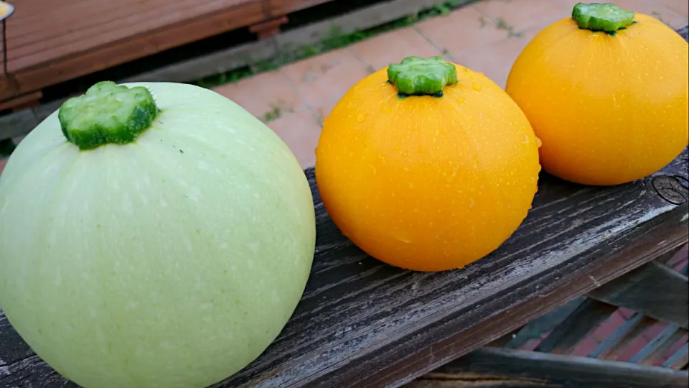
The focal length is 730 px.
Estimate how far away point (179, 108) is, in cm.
35.2
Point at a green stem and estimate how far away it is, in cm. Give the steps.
Position in the image: (107, 115)
Opposite edges: (60, 126), (156, 105)
Apparent span = sqrt((156 - 60)^2 + (126 - 105)^2) = 98 px
Real span ≈ 4.5 cm
Distance from the camera = focal length * real span / apparent span = 730 * 4.5 / 98 = 33.5 cm
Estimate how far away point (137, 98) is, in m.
0.338
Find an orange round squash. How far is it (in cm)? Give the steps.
Position in the image: (428, 164)
Opposite edges: (316, 151), (537, 175)
Apparent span = sqrt((537 - 316)^2 + (175 - 151)^2) = 222 px
Real span ≈ 11.1 cm
Distance from the camera = focal length * real span / apparent span = 730 * 11.1 / 222 = 36.5 cm
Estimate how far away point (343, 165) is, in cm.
36.6
